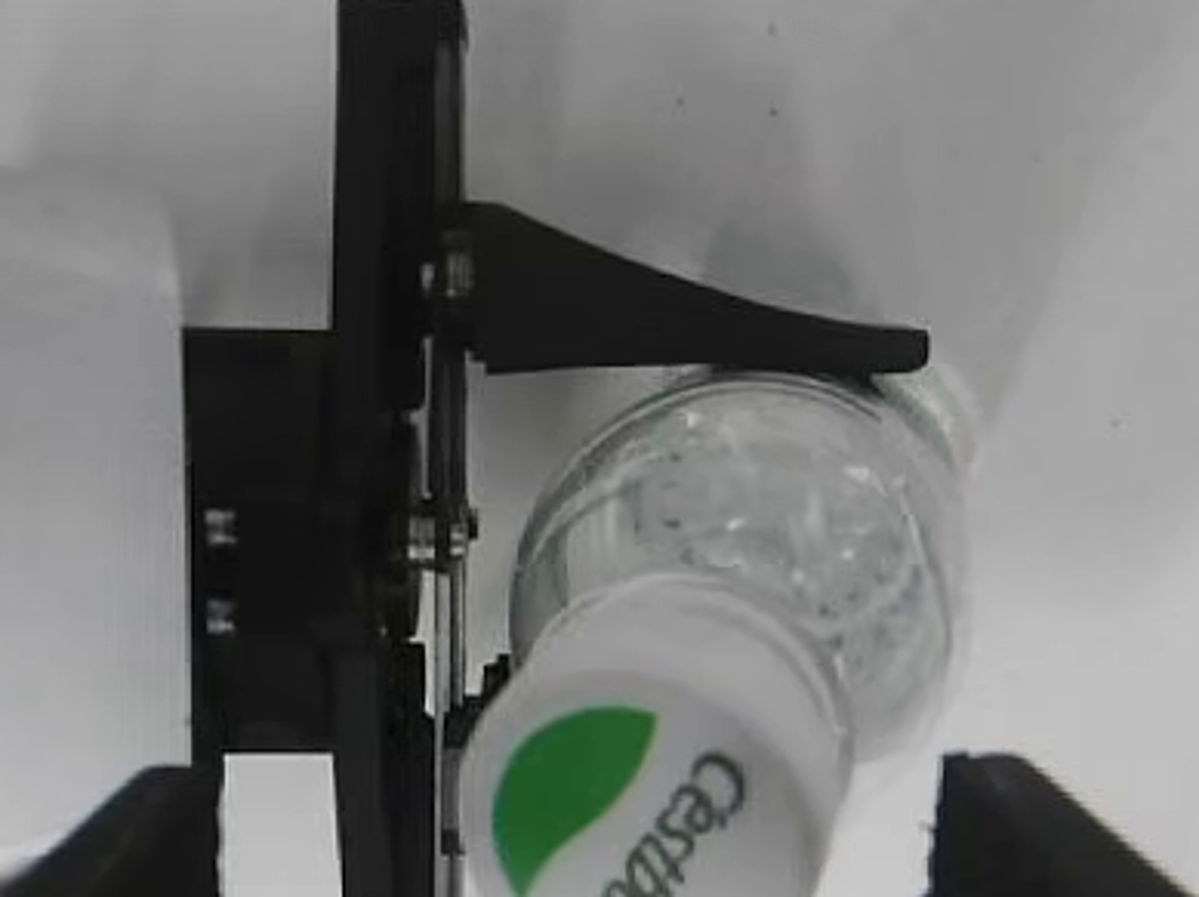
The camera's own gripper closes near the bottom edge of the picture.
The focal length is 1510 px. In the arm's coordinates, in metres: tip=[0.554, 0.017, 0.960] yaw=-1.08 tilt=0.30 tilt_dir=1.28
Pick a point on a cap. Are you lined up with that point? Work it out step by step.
Cap: at (648, 815)
Spot straight below the gripper: (595, 838)
Offset right in the picture ≈ 0.004 m
Offset up in the picture ≈ 0.003 m
Picture right, in the arm's axes = (cos(yaw), sin(yaw)) = (cos(-1.08), sin(-1.08)) = (0.471, -0.882)
Picture up, in the arm's axes = (-sin(yaw), cos(yaw)) = (0.882, 0.471)
Move = offset right × picture right + offset up × picture up = 0.004 × (0.471, -0.882) + 0.003 × (0.882, 0.471) = (0.005, -0.002) m
Target = tip + move = (0.554, 0.017) + (0.005, -0.002) = (0.559, 0.015) m
Length of the move = √(0.005² + (-0.002)²) = 0.005 m
Lined up (within 0.02 m)? 0.005 < 0.02, so yes
